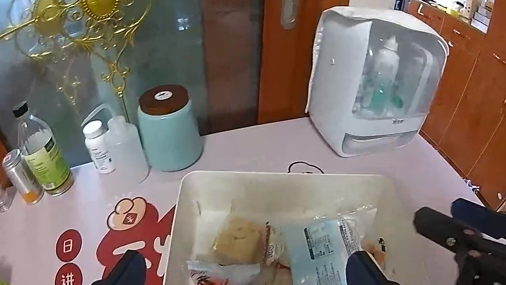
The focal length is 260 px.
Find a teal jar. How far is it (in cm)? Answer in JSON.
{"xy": [168, 131], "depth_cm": 41.9}
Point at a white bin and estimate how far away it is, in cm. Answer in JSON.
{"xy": [288, 176], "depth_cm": 36.6}
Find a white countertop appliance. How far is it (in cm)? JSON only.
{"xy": [378, 84], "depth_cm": 42.0}
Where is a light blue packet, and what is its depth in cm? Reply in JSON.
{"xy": [320, 273], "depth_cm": 29.6}
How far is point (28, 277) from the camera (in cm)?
31.2
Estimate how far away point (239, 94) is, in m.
0.571
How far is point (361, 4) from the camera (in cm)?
44.0
